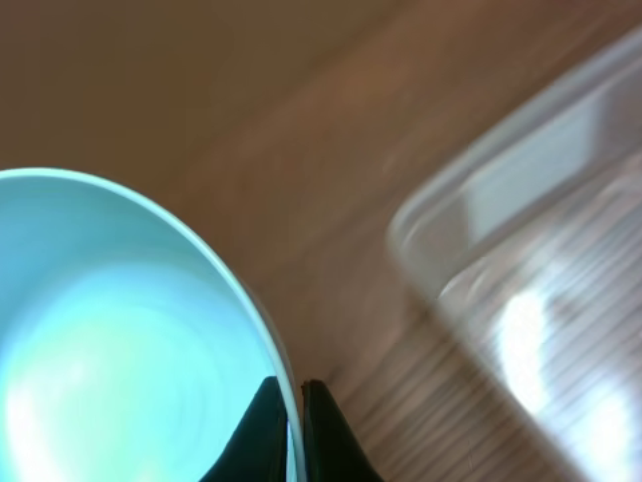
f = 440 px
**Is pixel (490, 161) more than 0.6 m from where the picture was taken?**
No.

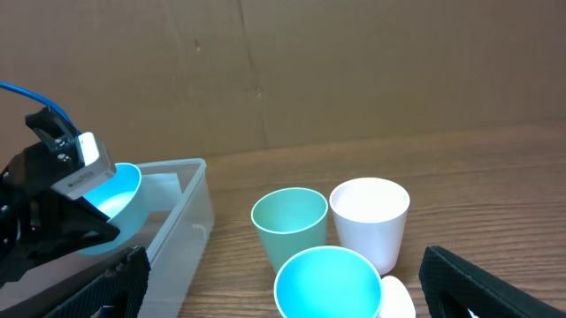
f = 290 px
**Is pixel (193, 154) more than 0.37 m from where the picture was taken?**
Yes.

